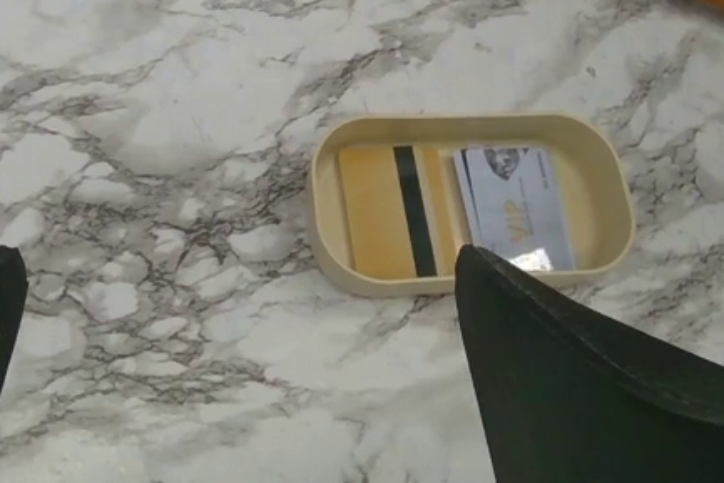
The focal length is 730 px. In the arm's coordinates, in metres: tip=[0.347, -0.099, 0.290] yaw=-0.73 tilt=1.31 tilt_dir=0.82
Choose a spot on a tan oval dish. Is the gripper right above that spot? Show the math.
Tan oval dish: at (592, 188)
Where the gripper would land: (203, 417)
Error right in the image ≈ 0.238 m
Error up in the image ≈ 0.136 m
Image right, in the arm's axes = (cos(yaw), sin(yaw)) = (cos(-0.73), sin(-0.73)) = (0.745, -0.667)
Image up, in the arm's axes = (-sin(yaw), cos(yaw)) = (0.667, 0.745)
Move = error right · image right + error up · image up = 0.238 · (0.745, -0.667) + 0.136 · (0.667, 0.745) = (0.268, -0.057) m
New position = tip + move = (0.347, -0.099) + (0.268, -0.057) = (0.615, -0.156) m
Length of the move = √(0.268² + (-0.057)²) = 0.274 m
Lined up (within 0.02 m)? 0.274 ≥ 0.02, so no
